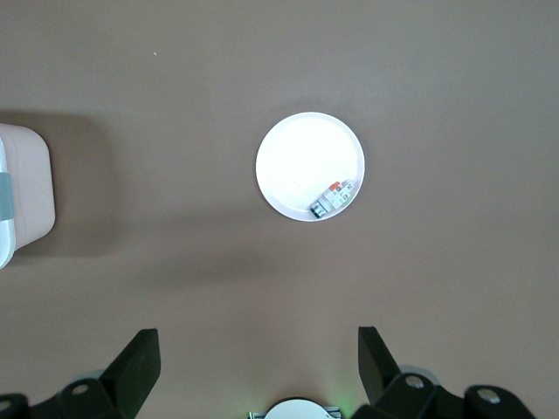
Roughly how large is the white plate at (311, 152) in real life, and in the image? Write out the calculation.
Real size ≈ 18.4 cm
Opposite edges: (310, 113), (310, 221)
Size in pixels = 221 - 113 = 108 px
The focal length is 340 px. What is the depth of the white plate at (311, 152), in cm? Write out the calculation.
Depth = focal length × real size / size in pixels = 340 × 18.4 / 108 = 57.9 cm
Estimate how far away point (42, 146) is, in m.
0.564
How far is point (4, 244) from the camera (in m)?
0.461
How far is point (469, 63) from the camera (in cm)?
55.4
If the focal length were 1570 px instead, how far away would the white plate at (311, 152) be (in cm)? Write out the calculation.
Depth = focal length × real size / size in pixels = 1570 × 18.4 / 108 = 267.5 cm
